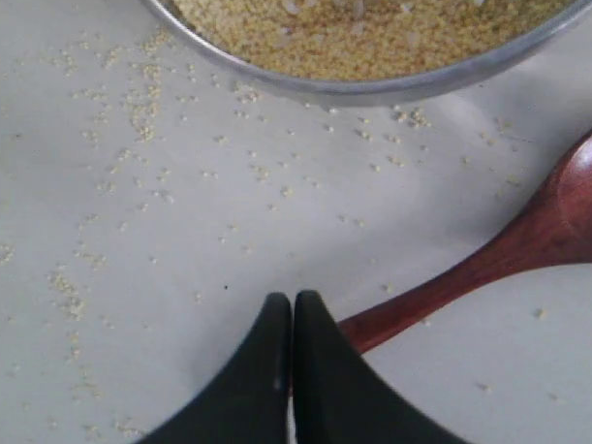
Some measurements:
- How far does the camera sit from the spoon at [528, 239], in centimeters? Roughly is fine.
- 15cm.
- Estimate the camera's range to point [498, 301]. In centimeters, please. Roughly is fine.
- 15cm.
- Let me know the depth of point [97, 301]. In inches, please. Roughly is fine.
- 7in.
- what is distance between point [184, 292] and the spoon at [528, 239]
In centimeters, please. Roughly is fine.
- 12cm.
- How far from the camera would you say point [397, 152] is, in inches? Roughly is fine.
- 6in.
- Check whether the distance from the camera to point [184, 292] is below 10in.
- Yes.
